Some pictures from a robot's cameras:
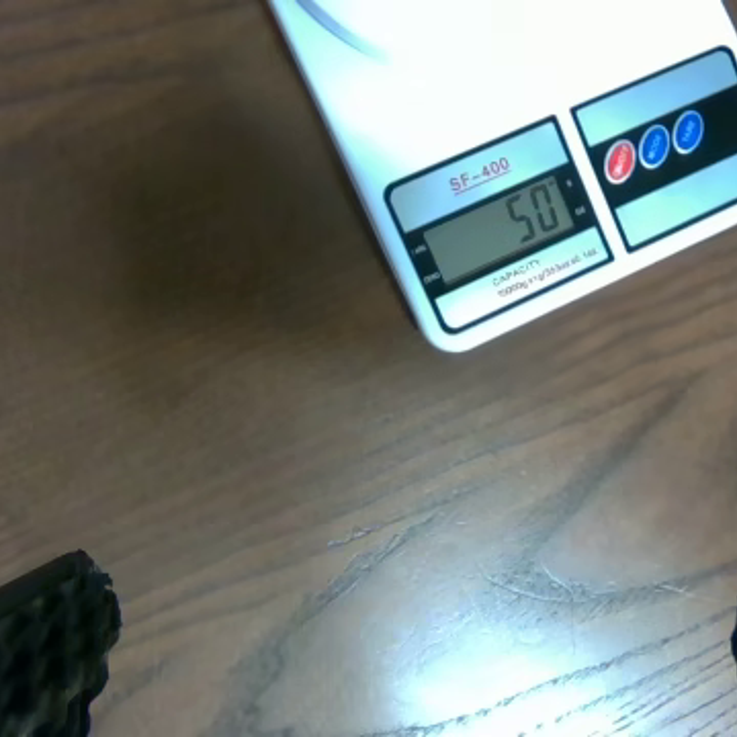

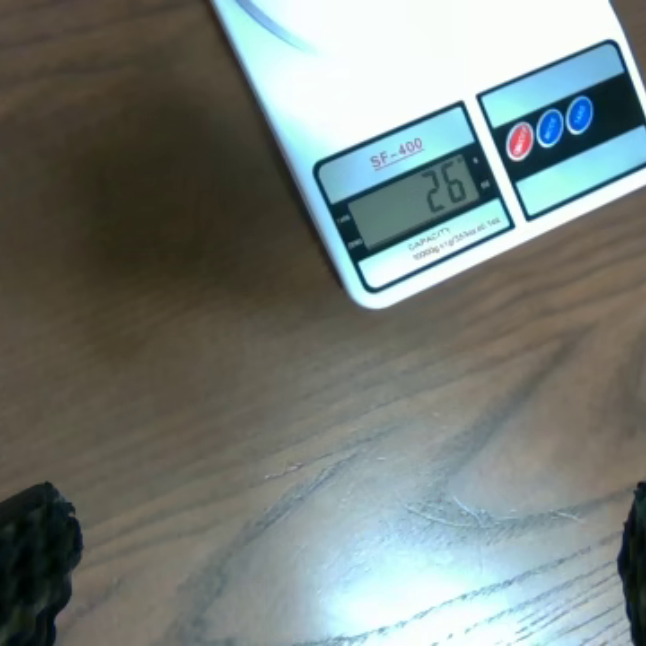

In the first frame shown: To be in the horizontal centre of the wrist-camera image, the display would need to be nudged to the left.
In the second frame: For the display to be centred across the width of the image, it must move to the left.
